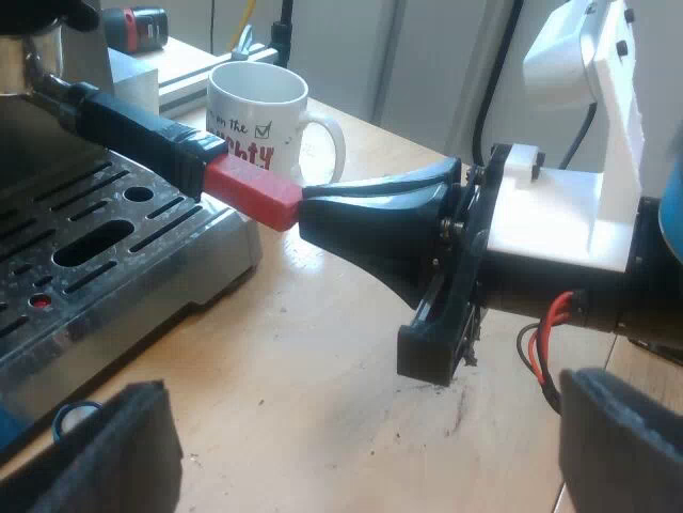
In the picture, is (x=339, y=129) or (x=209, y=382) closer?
(x=209, y=382)

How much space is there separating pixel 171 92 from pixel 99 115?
0.348m

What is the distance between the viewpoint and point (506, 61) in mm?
1333

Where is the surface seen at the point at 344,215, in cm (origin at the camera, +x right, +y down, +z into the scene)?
(-0.3, -2.5, 28.2)

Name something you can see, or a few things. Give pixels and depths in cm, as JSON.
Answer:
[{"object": "mug", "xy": [256, 118], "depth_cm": 50.4}, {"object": "bench", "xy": [320, 406], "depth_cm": 39.9}]

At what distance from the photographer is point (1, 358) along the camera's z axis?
12.36 inches

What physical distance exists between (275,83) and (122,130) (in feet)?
0.860

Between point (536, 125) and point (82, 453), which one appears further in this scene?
point (536, 125)

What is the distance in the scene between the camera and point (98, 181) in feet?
1.447

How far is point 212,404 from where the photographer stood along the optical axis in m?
0.385

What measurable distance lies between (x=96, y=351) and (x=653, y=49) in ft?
3.706

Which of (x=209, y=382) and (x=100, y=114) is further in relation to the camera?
(x=209, y=382)

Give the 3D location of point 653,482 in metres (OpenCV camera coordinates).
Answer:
(0.041, 0.028, 0.088)

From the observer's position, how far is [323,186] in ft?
0.962

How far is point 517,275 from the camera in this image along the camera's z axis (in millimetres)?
271

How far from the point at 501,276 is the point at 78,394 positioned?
0.818ft

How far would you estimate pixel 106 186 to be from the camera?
439 mm

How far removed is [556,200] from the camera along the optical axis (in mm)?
273
